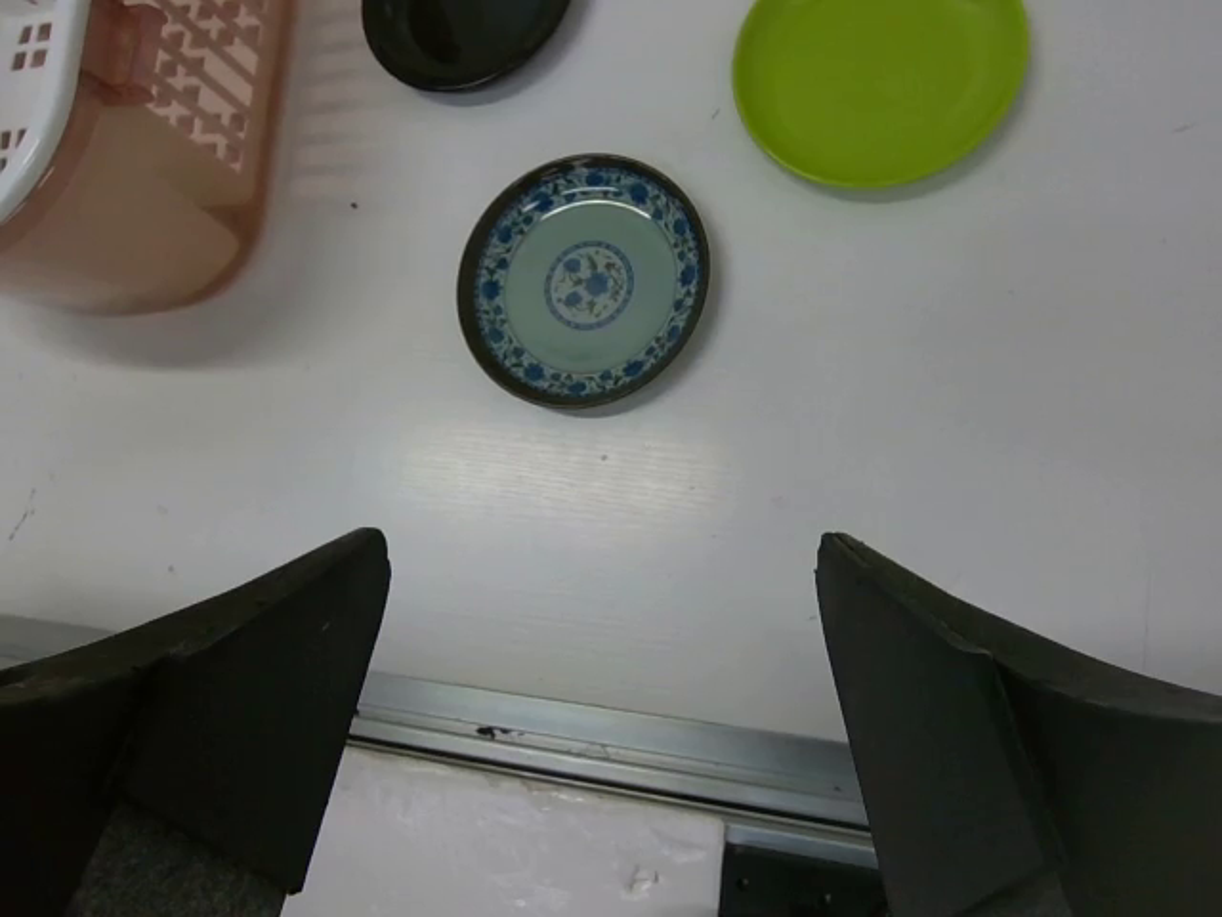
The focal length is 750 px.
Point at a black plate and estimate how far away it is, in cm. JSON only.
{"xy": [443, 46], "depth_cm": 47.8}
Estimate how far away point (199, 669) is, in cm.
8.5
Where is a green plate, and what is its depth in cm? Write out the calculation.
Location: (863, 94)
Edge pixels: (736, 93), (1016, 93)
Apparent size = 1016 − 736 = 280 px
True size ≈ 14.5 cm
Distance from the camera = focal length × true size ÷ apparent size = 750 × 14.5 ÷ 280 = 38.8 cm
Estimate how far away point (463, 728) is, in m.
0.425
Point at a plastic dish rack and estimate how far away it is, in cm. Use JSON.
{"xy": [138, 106], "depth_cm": 37.5}
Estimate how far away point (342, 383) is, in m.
0.475
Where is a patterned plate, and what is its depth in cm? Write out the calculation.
Location: (583, 277)
Edge pixels: (459, 280), (707, 280)
Apparent size = 707 − 459 = 248 px
True size ≈ 14.8 cm
Distance from the camera = focal length × true size ÷ apparent size = 750 × 14.8 ÷ 248 = 44.8 cm
